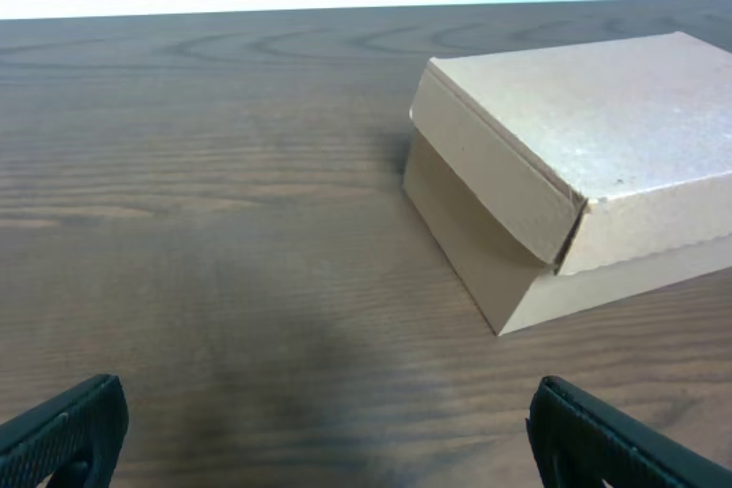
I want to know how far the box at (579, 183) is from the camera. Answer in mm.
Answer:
174
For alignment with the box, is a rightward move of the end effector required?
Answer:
Yes
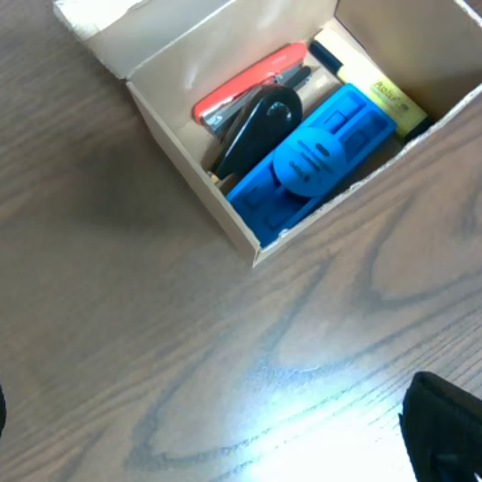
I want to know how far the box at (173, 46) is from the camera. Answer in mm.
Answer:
268
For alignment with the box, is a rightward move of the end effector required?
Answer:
No
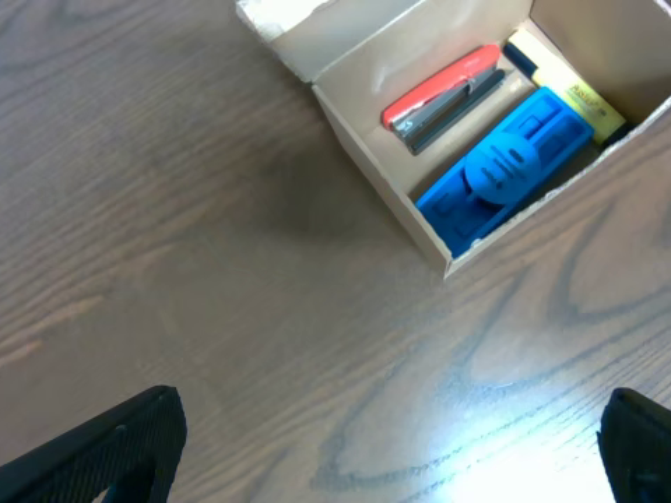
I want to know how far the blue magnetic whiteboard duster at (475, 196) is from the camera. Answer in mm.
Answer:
322
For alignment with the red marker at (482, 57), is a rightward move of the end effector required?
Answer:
Yes
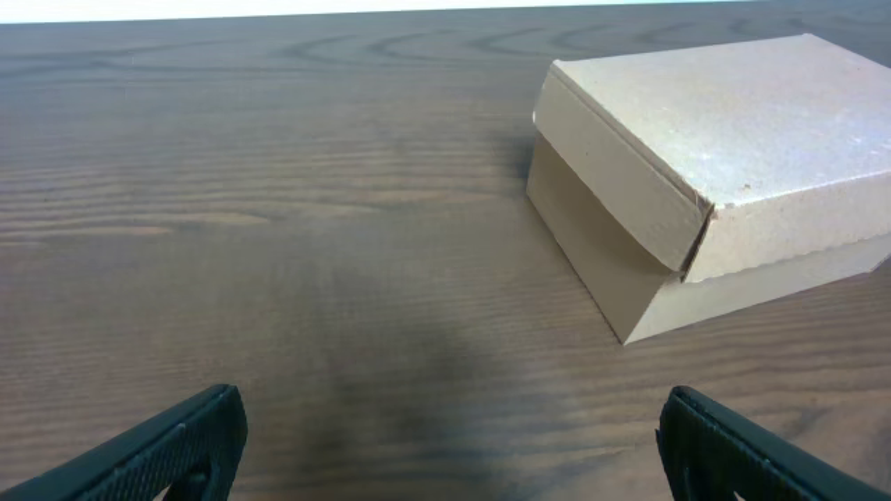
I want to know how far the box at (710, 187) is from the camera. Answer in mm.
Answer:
176
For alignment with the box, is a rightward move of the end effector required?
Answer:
Yes
